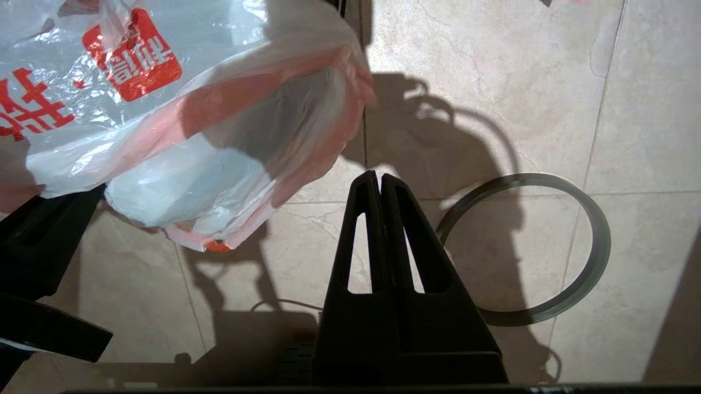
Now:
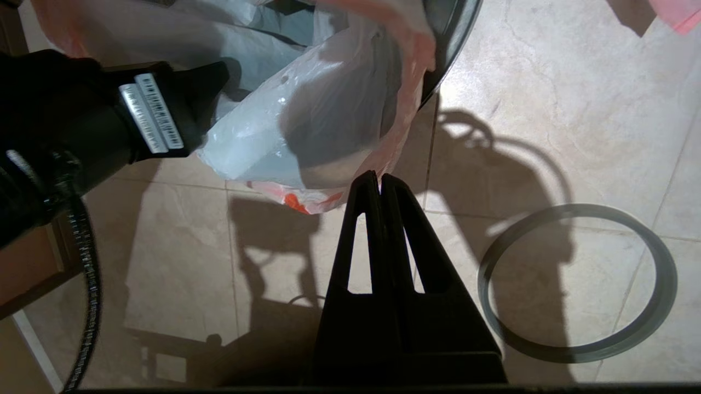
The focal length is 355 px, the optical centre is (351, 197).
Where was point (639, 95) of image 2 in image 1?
[554, 63]
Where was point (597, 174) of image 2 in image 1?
[527, 144]
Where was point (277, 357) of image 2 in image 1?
[249, 365]
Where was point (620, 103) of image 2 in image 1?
[538, 72]
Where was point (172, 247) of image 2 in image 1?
[119, 273]
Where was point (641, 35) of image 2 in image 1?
[547, 4]
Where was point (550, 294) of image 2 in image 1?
[501, 263]
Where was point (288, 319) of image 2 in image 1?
[253, 327]
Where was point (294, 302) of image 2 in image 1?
[256, 309]
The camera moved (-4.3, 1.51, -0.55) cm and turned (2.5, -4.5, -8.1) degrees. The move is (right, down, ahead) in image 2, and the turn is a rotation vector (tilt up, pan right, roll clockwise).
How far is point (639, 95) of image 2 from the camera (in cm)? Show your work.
Match in image 1: (554, 63)
Lens distortion: small
With the camera's turn undone = (554, 63) rotated by (-2.5, 4.5, 8.1) degrees = (606, 107)
Disparity in x = 606 − 639 = -33 px
Pixels from centre = 606 − 351 = 255 px
Depth = (focal length × move right − pixels from centre × move ahead) / disparity = (355 × (-4.3) − 255 × (-0.55)) / (-33) = (-1526.5 − (-140.25)) / (-33) = -1386.25 / (-33) = 42.0 cm
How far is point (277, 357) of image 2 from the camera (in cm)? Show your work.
Match in image 1: (249, 365)
Lens distortion: small
With the camera's turn undone = (249, 365) rotated by (-2.5, 4.5, 8.1) degrees = (253, 366)
Disparity in x = 253 − 277 = -24 px
Pixels from centre = 253 − 351 = -98 px
Depth = (focal length × move right − pixels from centre × move ahead) / disparity = (355 × (-4.3) − (-98) × (-0.55)) / (-24) = (-1526.5 − 53.9) / (-24) = -1580.4 / (-24) = 65.9 cm
